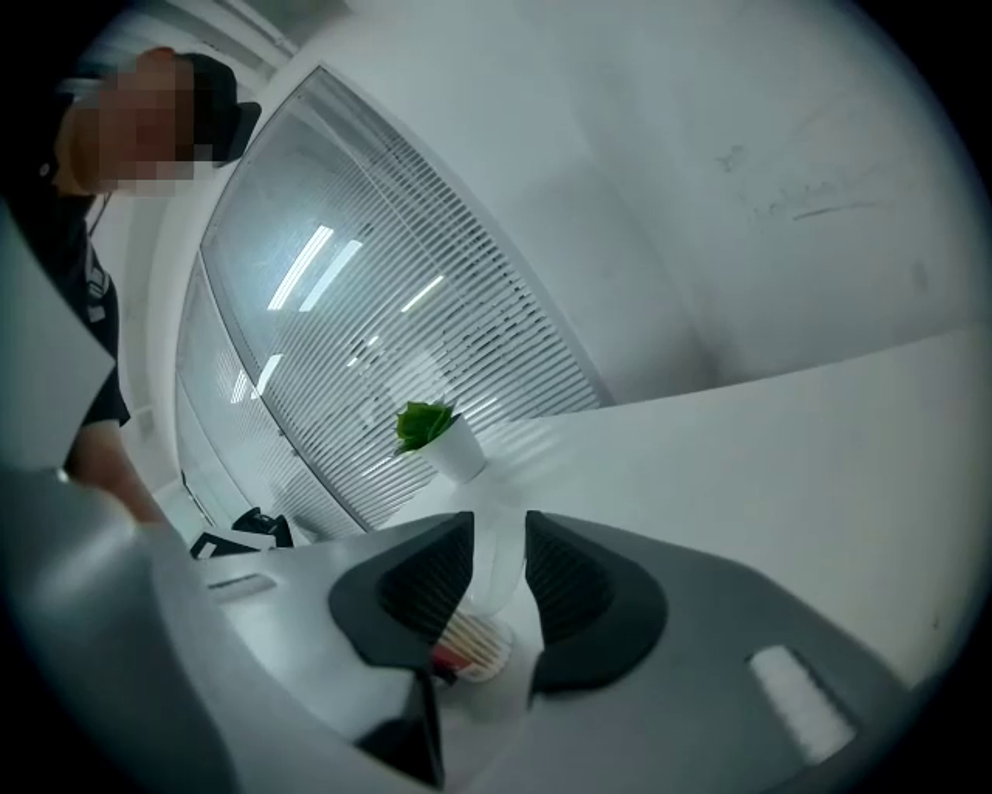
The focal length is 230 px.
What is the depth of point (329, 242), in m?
0.58
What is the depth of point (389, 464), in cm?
78.6
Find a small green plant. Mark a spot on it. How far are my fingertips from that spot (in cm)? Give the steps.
Where the fingertips would meet: at (481, 505), depth ≈ 10.7 cm
Small green plant: at (422, 422), depth ≈ 37.6 cm
Forward = object depth - fingertip depth = 37.6 - 10.7 = 26.9 cm
Right of the fingertips ≈ -11.4 cm
Down from the fingertips ≈ -0.8 cm
Total distance = √(forward² + right² + down²) = √(26.9² + (-11.4)² + (-0.8)²) = 29.2 cm
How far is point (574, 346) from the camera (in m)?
0.58
